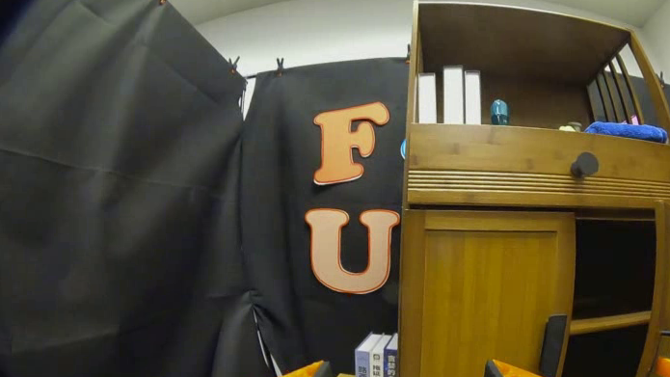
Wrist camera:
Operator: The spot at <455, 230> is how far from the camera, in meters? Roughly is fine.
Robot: Approximately 0.43 m
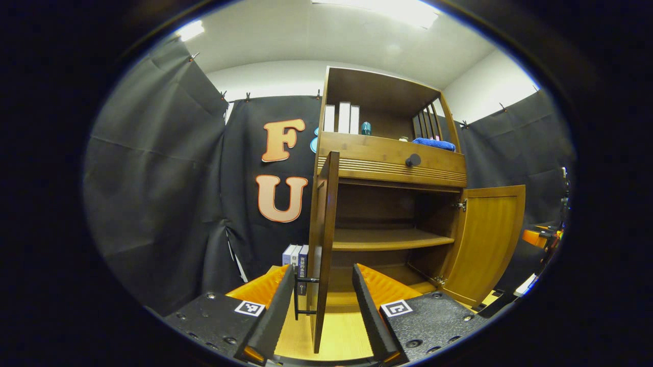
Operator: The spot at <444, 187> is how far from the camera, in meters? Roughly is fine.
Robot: Approximately 0.43 m
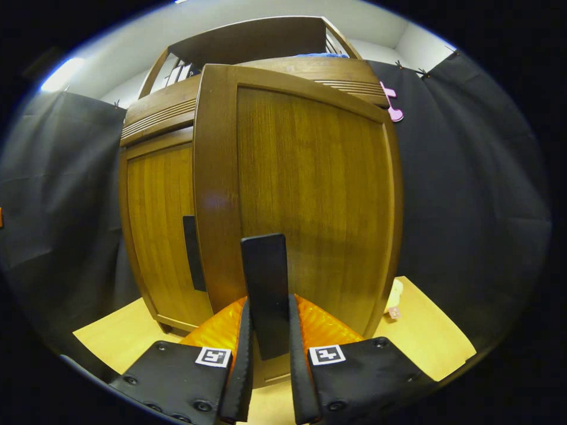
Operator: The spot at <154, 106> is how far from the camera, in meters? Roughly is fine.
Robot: Approximately 0.29 m
